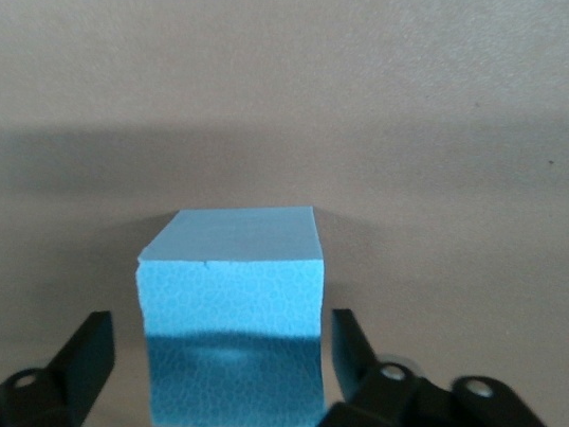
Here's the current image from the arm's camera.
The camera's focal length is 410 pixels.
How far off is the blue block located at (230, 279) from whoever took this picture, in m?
Roughly 0.116 m.

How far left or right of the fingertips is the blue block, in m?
Around 0.005 m to the right.

